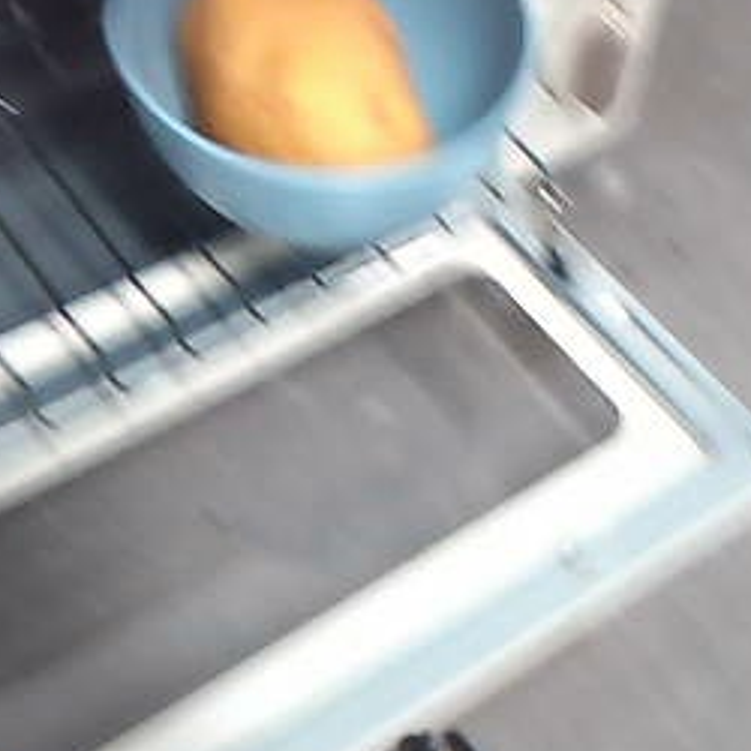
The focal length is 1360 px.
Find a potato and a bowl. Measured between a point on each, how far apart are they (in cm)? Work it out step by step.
Potato: at (304, 55), depth ≈ 39.0 cm
Bowl: at (346, 202), depth ≈ 38.4 cm
Gap across the image ≈ 4.5 cm
Depth gap = 39.0 - 38.4 = 0.6 cm
Distance = sqrt(gap across the image^2 + depth gap^2) = sqrt(4.5^2 + 0.6^2) = 4.5 cm
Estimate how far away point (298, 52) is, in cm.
39.0
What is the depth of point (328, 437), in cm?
47.5
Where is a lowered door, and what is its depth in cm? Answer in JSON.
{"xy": [346, 656], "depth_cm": 39.0}
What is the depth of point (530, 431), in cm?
48.2
